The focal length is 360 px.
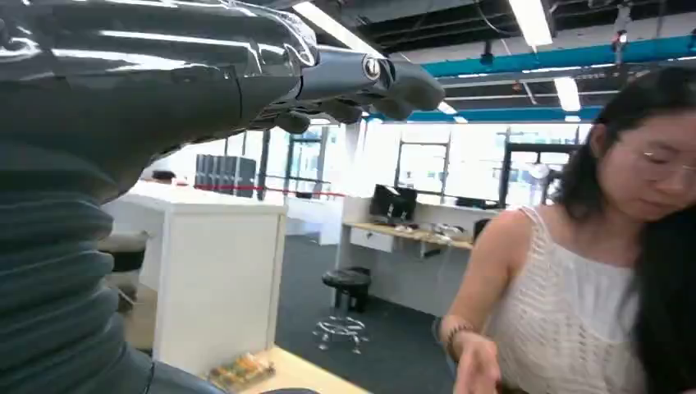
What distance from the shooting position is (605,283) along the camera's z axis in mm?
562

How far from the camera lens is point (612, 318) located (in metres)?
0.551

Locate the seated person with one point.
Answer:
[591, 271]

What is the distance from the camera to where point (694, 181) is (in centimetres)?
46.9

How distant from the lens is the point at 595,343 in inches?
21.78

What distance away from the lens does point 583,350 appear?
55.8 cm
